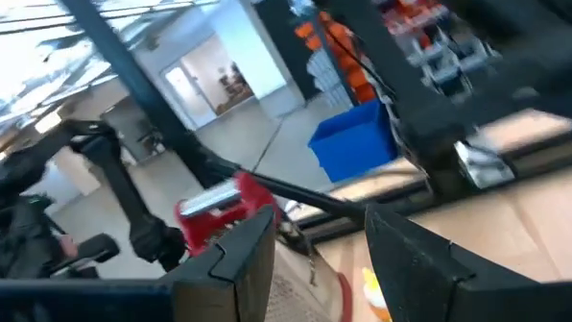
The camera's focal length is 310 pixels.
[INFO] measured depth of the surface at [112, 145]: 0.666 meters
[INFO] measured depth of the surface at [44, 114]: 4.709 meters
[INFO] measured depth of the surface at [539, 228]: 0.370 meters
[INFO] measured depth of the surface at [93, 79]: 4.804 meters
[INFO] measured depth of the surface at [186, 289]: 0.038 meters
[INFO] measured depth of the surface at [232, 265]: 0.063 meters
